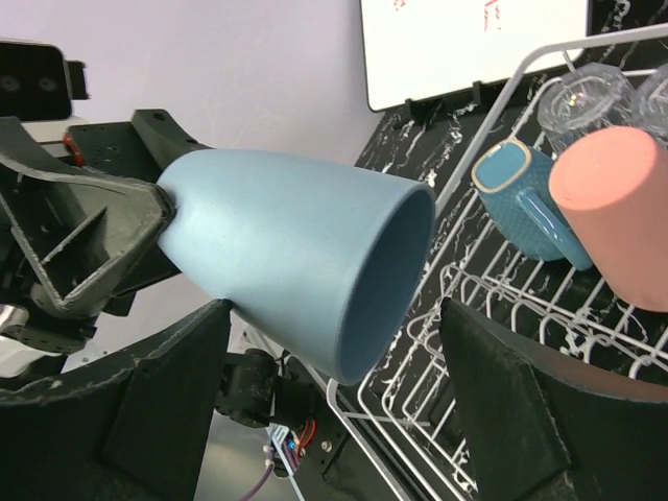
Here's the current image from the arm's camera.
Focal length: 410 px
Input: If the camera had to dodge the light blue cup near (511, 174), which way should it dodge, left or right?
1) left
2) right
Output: 1
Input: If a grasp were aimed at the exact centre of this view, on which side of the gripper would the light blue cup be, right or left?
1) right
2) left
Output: 1
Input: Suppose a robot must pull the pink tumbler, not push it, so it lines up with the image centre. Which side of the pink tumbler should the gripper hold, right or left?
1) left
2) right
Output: 1
